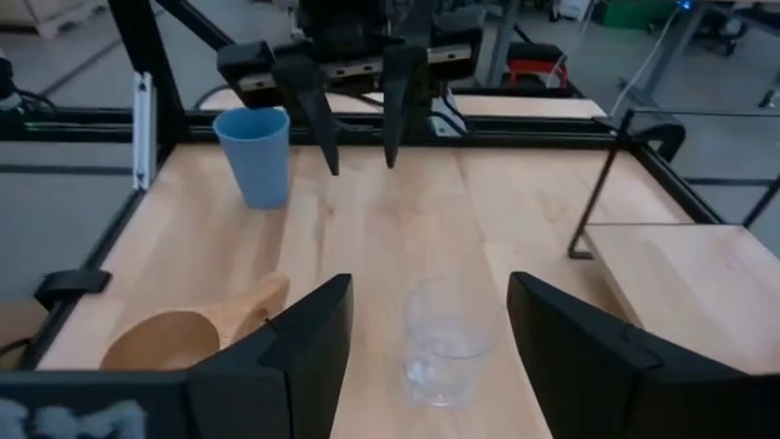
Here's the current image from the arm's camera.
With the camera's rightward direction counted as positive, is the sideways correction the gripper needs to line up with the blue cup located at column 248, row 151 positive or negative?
negative
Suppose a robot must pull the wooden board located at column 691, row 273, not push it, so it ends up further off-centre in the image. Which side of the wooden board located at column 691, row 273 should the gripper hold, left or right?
right
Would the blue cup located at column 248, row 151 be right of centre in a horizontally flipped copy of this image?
yes
